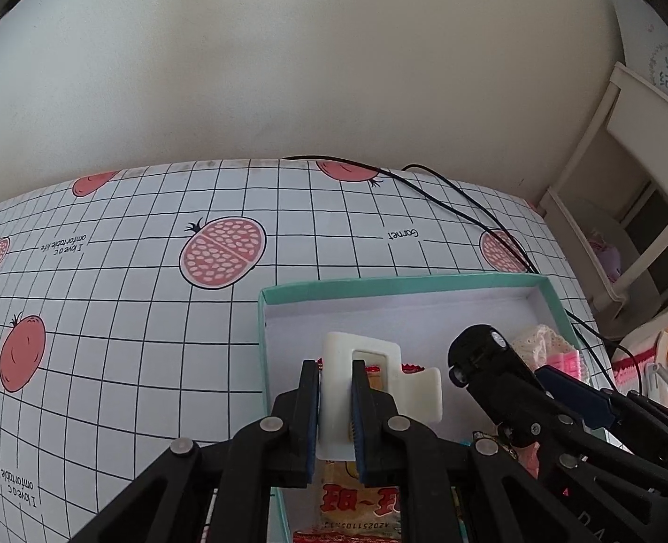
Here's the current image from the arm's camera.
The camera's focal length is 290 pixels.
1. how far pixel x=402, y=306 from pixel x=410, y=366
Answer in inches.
Just about 2.1 inches.
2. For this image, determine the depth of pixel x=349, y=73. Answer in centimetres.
27.0 centimetres, roughly.
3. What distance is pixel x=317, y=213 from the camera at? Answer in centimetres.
Maybe 23.8 centimetres.
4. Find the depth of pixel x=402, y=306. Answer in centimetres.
Close to 18.5 centimetres.
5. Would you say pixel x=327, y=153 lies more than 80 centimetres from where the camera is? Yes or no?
No
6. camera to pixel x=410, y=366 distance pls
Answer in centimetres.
Estimated at 13.8 centimetres.
